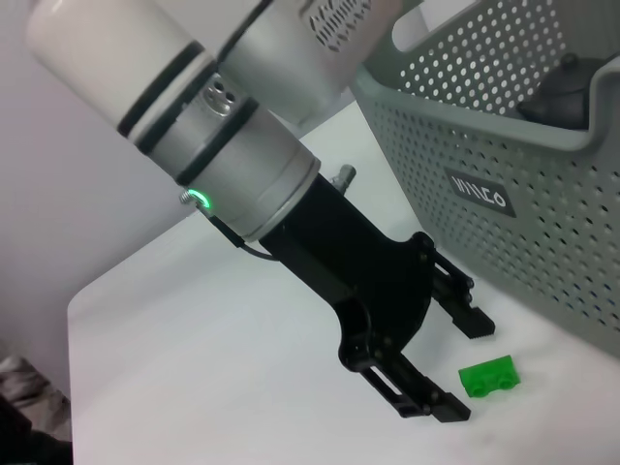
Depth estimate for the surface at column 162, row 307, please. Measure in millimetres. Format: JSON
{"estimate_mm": 619}
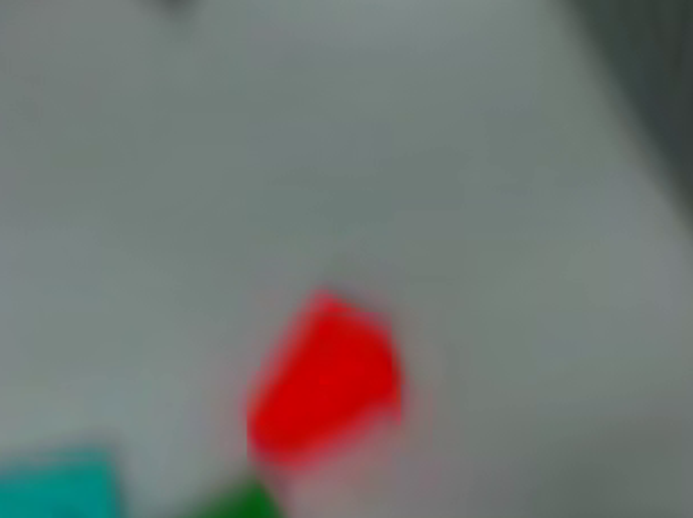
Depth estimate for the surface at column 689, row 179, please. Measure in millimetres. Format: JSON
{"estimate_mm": 295}
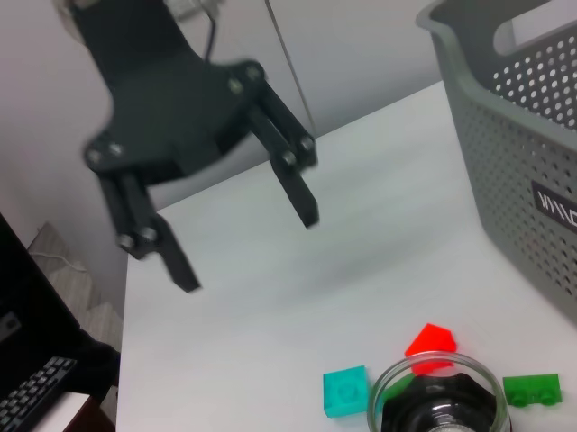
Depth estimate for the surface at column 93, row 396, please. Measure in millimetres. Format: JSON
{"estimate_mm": 912}
